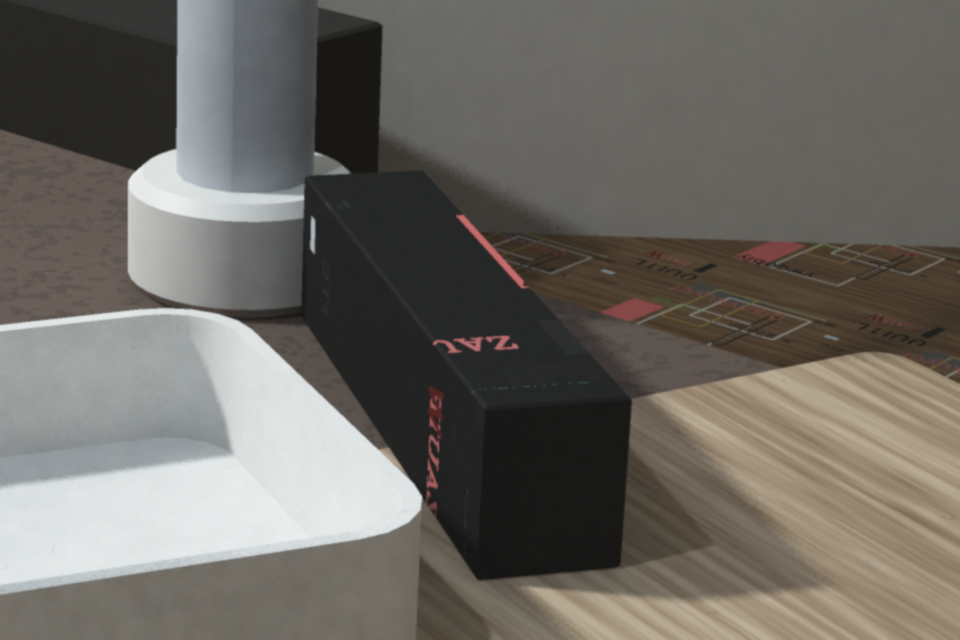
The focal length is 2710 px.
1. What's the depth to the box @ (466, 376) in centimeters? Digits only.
63.6
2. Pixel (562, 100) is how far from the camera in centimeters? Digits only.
328.2
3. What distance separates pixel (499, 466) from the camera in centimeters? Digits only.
62.5
